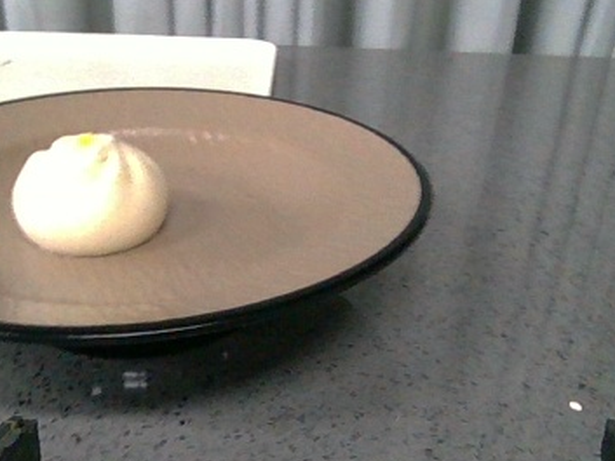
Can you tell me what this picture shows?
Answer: A pale, pleated bun with a yellow spot on top sits on a brown, dark-rimmed plate on a speckled grey surface, with a white object and a pale curtain-like backdrop behind.
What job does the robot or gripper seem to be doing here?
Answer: It may be about to pick up the bun or have just put it down, but a single picture doesn't make that certain.
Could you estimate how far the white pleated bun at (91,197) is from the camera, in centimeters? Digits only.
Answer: 24.0
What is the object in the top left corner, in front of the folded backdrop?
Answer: It's a flat, off-white object with a rounded corner, possibly a tray or board.
